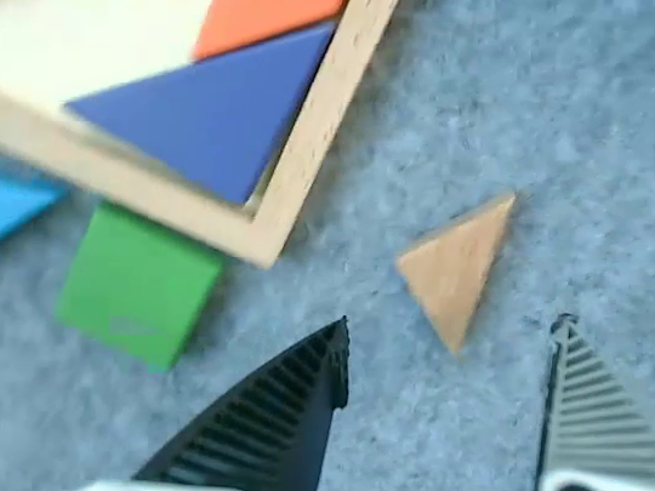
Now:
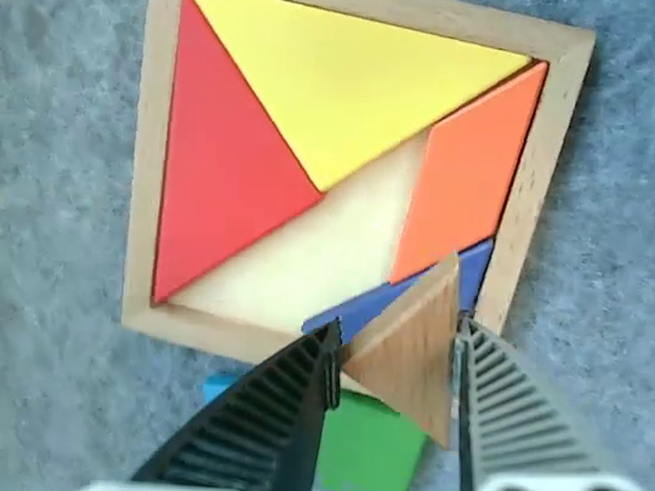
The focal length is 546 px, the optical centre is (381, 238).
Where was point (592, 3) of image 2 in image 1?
out of view
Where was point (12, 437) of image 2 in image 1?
out of view
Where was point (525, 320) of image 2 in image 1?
[361, 155]
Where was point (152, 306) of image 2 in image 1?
out of view
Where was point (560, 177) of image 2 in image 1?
out of view
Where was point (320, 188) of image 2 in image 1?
out of view
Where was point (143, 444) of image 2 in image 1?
out of view
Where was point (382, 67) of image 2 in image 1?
out of view
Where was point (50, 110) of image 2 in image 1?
out of view
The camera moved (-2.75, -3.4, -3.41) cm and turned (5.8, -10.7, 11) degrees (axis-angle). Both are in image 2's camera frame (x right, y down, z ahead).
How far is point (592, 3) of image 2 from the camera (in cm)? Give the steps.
Same point in image 1: out of view, so can't triangulate
Depth by eye ≈ 14.5 cm
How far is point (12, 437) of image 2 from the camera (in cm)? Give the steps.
Same point in image 1: out of view, so can't triangulate
Depth by eye ≈ 21.7 cm
